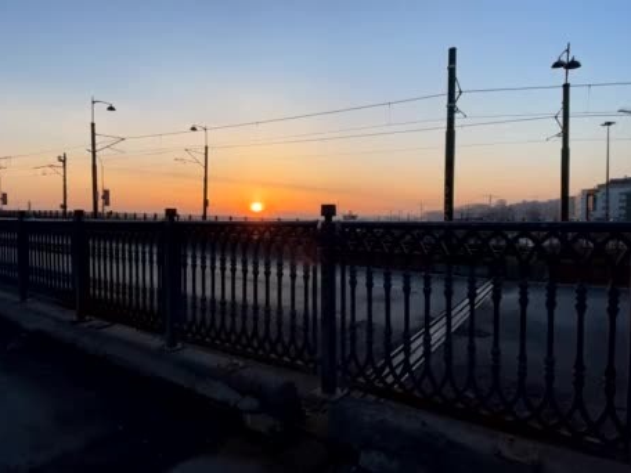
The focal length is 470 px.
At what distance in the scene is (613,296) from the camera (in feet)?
8.44

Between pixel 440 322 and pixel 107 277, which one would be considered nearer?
pixel 107 277

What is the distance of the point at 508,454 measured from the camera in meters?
2.67

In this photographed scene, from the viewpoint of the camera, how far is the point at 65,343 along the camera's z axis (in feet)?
16.9

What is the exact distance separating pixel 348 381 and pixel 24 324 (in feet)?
15.1

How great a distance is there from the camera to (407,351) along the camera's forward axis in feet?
10.7

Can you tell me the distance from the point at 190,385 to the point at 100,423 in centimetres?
79

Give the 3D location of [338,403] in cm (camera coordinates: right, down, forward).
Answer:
(15, 116, 327)

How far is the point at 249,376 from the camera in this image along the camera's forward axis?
12.0ft

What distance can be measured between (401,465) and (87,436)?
7.07ft

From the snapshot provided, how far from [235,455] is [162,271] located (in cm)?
213

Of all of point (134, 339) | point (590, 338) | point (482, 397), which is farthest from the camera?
point (590, 338)

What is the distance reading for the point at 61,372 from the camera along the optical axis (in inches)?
173

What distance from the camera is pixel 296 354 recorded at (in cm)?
379

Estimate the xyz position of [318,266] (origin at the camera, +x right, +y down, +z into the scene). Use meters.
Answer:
(0.02, 0.23, 3.53)

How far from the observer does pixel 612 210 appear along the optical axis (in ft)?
264

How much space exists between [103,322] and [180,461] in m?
2.91

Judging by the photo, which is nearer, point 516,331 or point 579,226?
point 579,226

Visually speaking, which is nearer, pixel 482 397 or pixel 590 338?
pixel 482 397

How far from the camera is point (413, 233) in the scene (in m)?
3.13

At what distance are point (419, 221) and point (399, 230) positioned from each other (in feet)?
0.55

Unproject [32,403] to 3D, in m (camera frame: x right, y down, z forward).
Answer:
(-2.32, 1.37, 3.69)

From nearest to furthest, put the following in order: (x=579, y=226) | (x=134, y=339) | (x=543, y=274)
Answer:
1. (x=579, y=226)
2. (x=134, y=339)
3. (x=543, y=274)
